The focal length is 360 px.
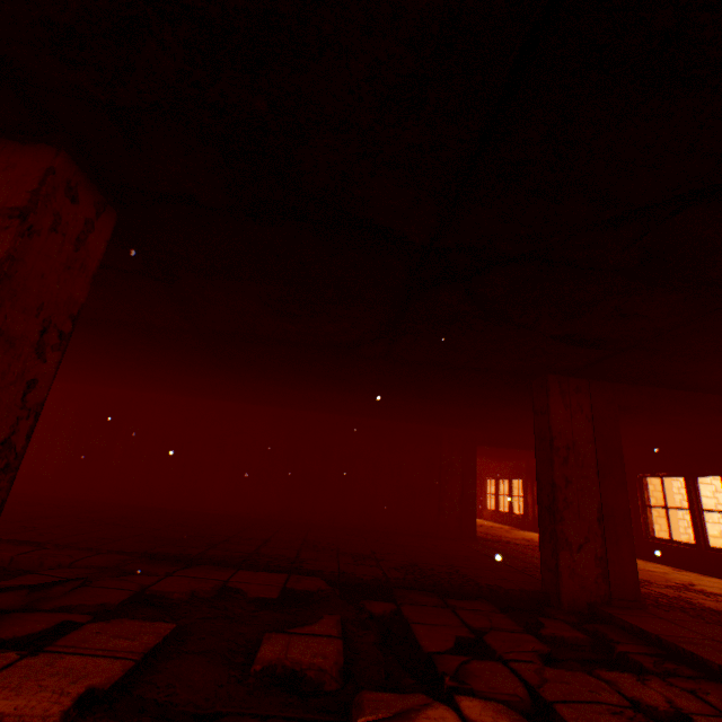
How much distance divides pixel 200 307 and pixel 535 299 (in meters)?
3.53

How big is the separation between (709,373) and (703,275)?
251 cm

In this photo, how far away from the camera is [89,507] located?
23.3 feet

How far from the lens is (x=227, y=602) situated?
122 inches

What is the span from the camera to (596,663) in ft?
9.24

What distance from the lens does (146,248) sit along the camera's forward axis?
3.16 m

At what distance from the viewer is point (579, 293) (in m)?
3.00

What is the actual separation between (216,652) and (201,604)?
2.93 ft

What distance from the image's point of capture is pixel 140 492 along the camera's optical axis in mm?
8594

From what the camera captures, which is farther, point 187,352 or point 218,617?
point 187,352

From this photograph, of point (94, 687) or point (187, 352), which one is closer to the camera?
point (94, 687)

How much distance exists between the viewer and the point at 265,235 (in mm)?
2787

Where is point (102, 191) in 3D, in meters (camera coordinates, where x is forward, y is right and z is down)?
(2.48, -1.78, -1.17)

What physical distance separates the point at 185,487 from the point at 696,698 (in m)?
9.07

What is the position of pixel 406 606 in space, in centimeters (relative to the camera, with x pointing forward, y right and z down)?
(351, 44, 238)

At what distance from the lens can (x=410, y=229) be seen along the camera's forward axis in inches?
94.4

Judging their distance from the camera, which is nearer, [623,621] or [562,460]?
[623,621]

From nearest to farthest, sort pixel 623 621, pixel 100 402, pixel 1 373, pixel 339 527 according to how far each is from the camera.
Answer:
pixel 1 373 → pixel 623 621 → pixel 339 527 → pixel 100 402

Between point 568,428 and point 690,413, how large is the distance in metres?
1.80

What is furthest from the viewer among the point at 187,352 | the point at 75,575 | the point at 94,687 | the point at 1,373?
the point at 187,352

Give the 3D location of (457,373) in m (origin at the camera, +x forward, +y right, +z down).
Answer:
(5.31, 1.42, 0.19)

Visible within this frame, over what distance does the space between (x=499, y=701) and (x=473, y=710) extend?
0.36 metres

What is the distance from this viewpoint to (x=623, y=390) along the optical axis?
16.1 ft
